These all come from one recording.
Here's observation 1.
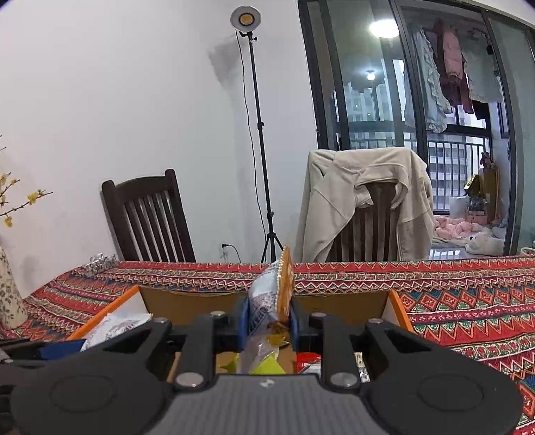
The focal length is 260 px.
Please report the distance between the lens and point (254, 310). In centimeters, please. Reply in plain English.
Along the camera's viewing axis, point (254, 310) is 12 centimeters out.
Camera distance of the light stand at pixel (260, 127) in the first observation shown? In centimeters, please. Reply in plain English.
The light stand at pixel (260, 127) in the first observation shown appears at a camera distance of 153 centimeters.
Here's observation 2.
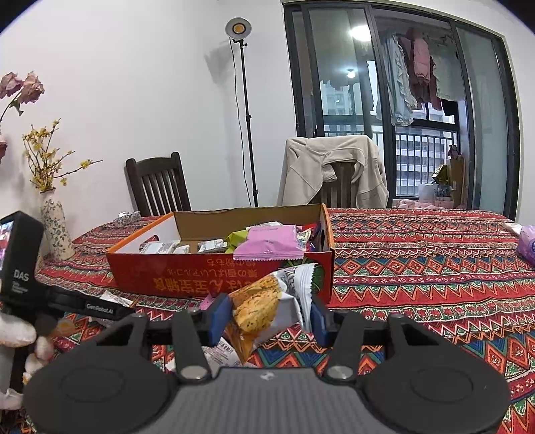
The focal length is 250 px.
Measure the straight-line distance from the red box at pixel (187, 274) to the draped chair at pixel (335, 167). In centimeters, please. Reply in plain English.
The distance of the red box at pixel (187, 274) from the draped chair at pixel (335, 167) is about 105 centimeters.
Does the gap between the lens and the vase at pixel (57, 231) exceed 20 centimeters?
yes
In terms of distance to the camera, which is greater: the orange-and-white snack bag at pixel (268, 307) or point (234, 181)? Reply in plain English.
Of the two, the orange-and-white snack bag at pixel (268, 307) and point (234, 181), the farther is point (234, 181).
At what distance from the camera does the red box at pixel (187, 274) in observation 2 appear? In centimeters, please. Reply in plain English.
The photo places the red box at pixel (187, 274) in observation 2 at a depth of 30 centimeters.
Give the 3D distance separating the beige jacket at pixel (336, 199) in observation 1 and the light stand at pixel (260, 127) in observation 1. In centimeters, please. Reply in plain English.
The distance from the beige jacket at pixel (336, 199) in observation 1 to the light stand at pixel (260, 127) in observation 1 is 78 centimeters.
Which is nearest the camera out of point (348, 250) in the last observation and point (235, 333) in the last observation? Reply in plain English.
Checking point (348, 250) in the last observation against point (235, 333) in the last observation, the one with less depth is point (235, 333) in the last observation.
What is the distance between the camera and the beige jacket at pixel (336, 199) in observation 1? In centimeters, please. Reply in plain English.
The distance between the lens and the beige jacket at pixel (336, 199) in observation 1 is 100 centimeters.
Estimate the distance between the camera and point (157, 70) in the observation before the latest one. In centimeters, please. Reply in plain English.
From where the picture was taken, point (157, 70) in the observation before the latest one is about 101 centimeters away.
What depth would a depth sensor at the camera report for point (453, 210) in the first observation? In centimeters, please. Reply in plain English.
The camera is separated from point (453, 210) in the first observation by 291 centimeters.
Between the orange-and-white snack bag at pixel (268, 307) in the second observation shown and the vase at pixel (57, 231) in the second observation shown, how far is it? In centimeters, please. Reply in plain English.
The vector from the vase at pixel (57, 231) in the second observation shown to the orange-and-white snack bag at pixel (268, 307) in the second observation shown has a length of 65 centimeters.
